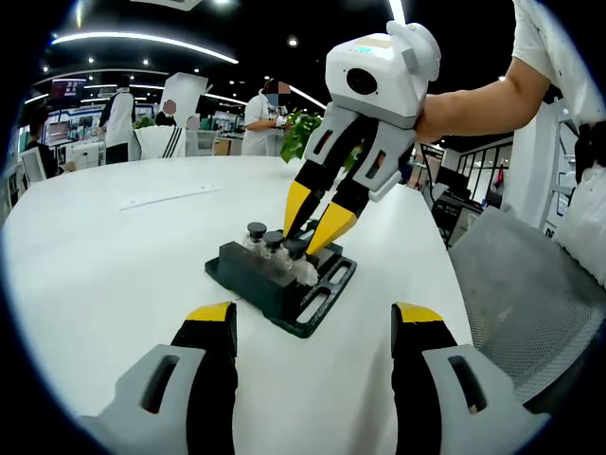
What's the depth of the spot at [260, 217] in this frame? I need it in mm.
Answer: 375 millimetres
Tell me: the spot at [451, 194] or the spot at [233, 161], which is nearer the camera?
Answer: the spot at [233, 161]
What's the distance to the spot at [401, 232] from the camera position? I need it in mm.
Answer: 463 millimetres
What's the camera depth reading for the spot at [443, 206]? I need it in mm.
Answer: 2680 millimetres
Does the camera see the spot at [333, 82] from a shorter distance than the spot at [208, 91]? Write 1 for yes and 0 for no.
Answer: 1
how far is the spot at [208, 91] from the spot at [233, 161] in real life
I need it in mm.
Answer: 5933 millimetres
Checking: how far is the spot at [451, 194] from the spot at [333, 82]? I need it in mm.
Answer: 3437 millimetres
